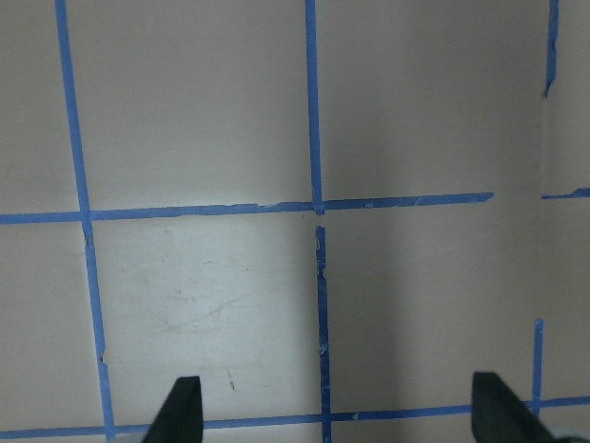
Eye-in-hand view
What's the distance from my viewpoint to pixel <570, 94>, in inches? around 18.0 inches
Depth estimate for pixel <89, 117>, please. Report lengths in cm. around 44.7 centimetres
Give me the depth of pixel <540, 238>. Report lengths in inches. around 18.8 inches
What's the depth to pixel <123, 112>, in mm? around 448 millimetres
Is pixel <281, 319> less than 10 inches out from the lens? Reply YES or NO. NO
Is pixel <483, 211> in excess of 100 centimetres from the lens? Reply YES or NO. NO
